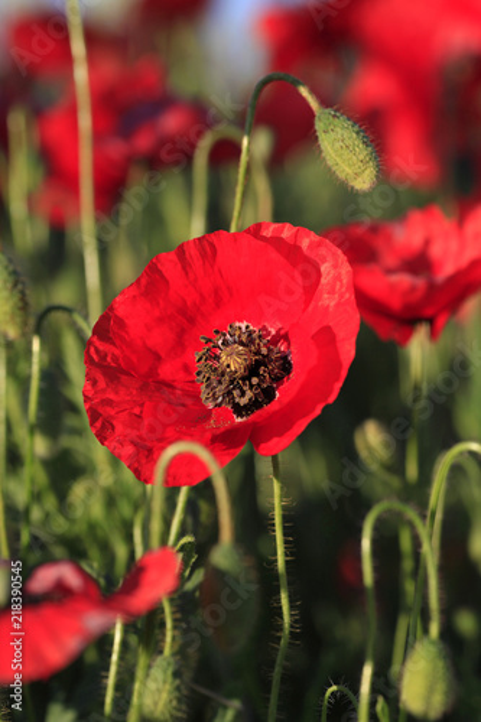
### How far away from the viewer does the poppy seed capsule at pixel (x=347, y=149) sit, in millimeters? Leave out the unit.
276

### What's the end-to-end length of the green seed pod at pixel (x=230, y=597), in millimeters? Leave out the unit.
21

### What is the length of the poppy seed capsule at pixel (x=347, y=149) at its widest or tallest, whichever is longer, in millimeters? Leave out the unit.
19

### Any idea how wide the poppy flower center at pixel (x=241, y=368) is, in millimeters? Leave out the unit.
20

